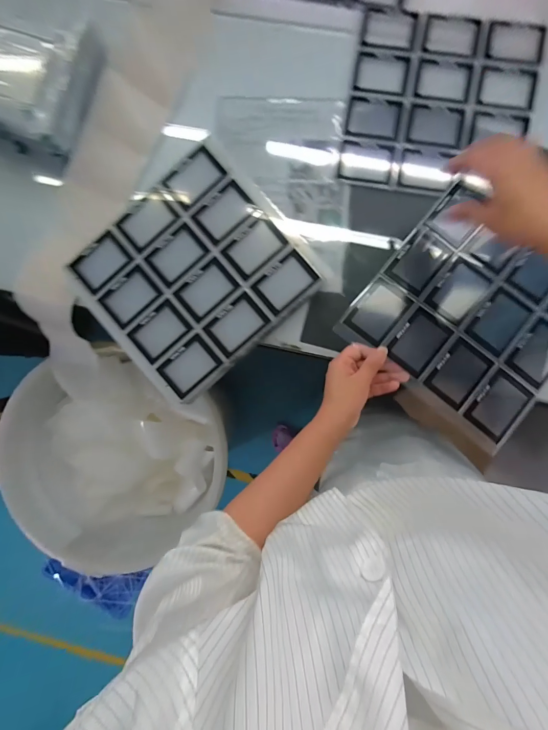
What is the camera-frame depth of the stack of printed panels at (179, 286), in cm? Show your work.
Opposite edges: (117, 344), (273, 204)
True size across the view ≈ 31.1 cm
Size in pixels = √((273 - 117)² + (344 - 204)²) = 210 px
Focal length ≈ 330 px
Distance = focal length × true size / size in pixels = 330 × 31.1 / 210 = 48.9 cm
